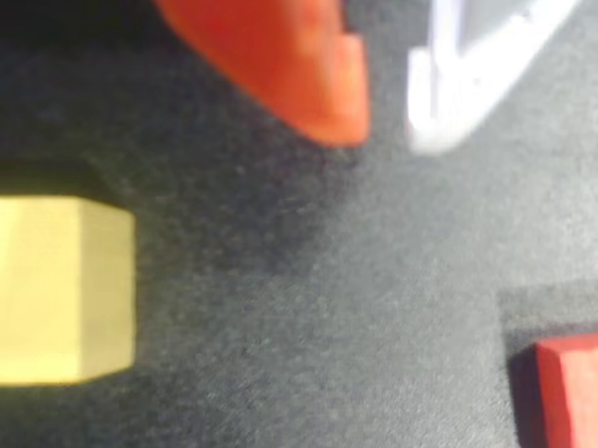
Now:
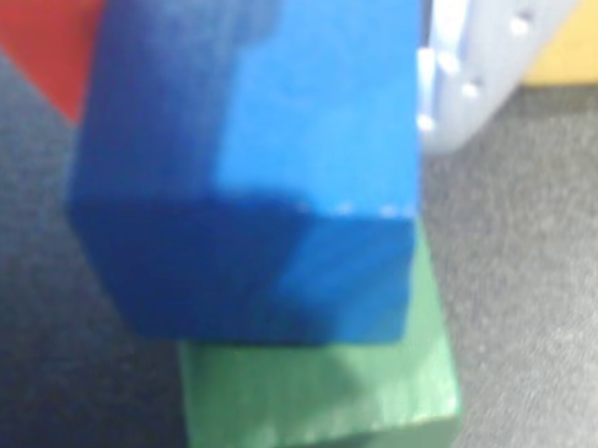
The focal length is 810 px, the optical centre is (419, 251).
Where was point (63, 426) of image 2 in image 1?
out of view
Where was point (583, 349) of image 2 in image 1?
out of view
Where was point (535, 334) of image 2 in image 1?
out of view
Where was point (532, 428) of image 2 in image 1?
out of view
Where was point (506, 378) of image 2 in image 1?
out of view
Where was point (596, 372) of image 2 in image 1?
out of view
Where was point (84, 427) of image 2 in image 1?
out of view
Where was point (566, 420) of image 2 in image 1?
out of view
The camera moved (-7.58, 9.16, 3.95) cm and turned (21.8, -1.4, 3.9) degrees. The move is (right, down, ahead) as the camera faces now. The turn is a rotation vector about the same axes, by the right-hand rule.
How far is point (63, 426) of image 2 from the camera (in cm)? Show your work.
Match in image 1: out of view, so can't triangulate
Estimated depth ≈ 6.8 cm
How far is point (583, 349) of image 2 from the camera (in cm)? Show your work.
Match in image 1: out of view, so can't triangulate
Estimated depth ≈ 7.5 cm
